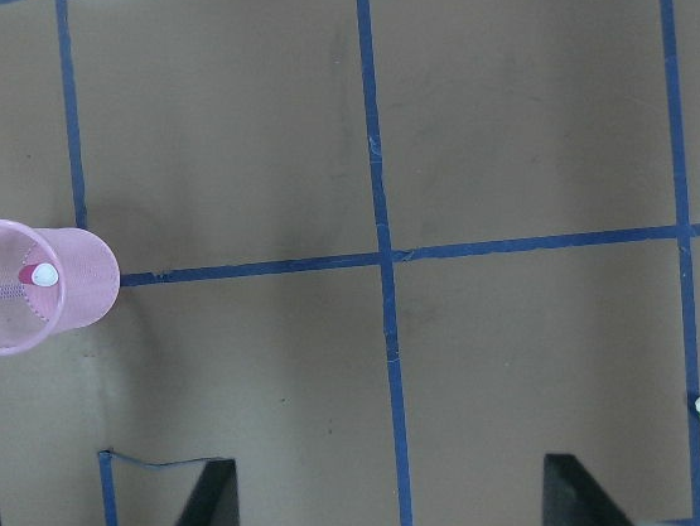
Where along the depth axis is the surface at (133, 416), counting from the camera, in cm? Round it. Approx. 49 cm.
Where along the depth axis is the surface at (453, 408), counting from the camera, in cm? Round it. Approx. 48 cm.
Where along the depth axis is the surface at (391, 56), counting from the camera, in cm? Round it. Approx. 47 cm.
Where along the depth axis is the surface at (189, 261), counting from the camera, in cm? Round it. Approx. 48 cm.
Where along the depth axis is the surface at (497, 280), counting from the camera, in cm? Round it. Approx. 48 cm.
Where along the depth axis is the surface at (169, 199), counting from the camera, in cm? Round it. Approx. 48 cm.
